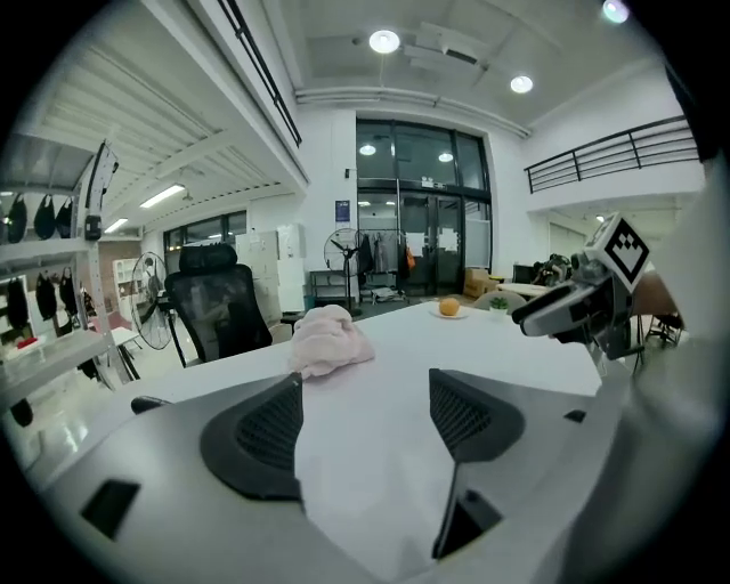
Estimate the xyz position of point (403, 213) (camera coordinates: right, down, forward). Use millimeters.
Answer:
(839, -1732, 3600)

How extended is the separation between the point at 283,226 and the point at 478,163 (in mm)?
5189

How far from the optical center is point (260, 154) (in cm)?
162.5

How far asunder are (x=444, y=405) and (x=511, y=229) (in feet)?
17.54

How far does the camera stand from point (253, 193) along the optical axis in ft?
9.95

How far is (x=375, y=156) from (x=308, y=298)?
3472mm

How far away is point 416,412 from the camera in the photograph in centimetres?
22.1

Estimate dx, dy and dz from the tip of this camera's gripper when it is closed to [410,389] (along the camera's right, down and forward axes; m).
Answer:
(0.069, 0.117, 0.160)

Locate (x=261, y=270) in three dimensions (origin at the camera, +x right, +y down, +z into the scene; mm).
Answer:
(-1975, -390, 2977)

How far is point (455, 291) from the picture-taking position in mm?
3981

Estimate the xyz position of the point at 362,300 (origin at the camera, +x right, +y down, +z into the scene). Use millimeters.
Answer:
(-73, 198, 3669)

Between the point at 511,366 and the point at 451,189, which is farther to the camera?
the point at 451,189

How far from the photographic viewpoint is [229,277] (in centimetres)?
87.5

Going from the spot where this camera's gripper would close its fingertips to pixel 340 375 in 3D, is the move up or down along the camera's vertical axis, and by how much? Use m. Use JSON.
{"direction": "down", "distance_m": 0.112}

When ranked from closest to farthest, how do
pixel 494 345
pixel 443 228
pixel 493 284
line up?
pixel 494 345 → pixel 493 284 → pixel 443 228

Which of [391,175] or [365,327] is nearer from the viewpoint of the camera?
[365,327]

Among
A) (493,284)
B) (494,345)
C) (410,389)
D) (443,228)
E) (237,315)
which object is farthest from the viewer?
(443,228)

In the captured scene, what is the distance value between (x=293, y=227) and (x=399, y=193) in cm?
239.8

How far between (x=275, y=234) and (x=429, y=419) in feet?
11.42

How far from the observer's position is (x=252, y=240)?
2880 mm

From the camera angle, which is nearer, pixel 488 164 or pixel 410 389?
pixel 410 389

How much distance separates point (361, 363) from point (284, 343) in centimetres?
23.0

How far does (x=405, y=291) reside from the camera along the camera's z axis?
12.675 feet

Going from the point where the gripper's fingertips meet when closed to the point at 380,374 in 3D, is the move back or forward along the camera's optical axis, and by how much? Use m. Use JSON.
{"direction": "forward", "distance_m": 0.205}

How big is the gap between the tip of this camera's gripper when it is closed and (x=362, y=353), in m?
0.26

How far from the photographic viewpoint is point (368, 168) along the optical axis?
3.38 meters

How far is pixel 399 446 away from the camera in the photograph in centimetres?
16.8
